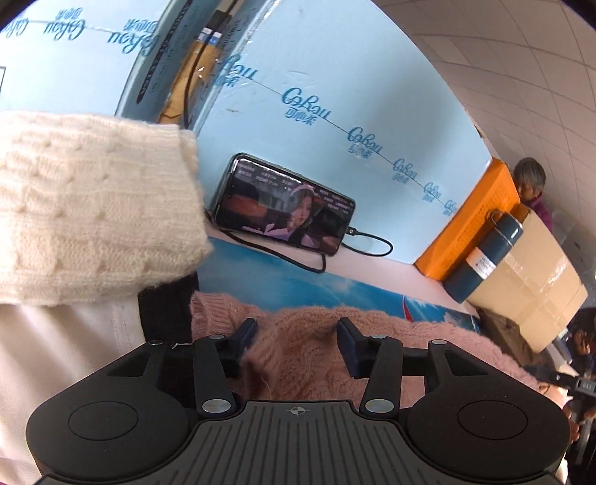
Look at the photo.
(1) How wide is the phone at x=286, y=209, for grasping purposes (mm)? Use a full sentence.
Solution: From the image, the width of the phone at x=286, y=209 is estimated at 71 mm.
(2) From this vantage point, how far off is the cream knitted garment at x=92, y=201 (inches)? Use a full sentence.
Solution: The camera is separated from the cream knitted garment at x=92, y=201 by 3.4 in.
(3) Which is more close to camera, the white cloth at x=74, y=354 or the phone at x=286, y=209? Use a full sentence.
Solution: From the camera's viewpoint, the closer of the white cloth at x=74, y=354 and the phone at x=286, y=209 is the white cloth.
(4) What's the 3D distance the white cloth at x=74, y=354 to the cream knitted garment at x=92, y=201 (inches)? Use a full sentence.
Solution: Between the white cloth at x=74, y=354 and the cream knitted garment at x=92, y=201, the distance is 2.4 in.
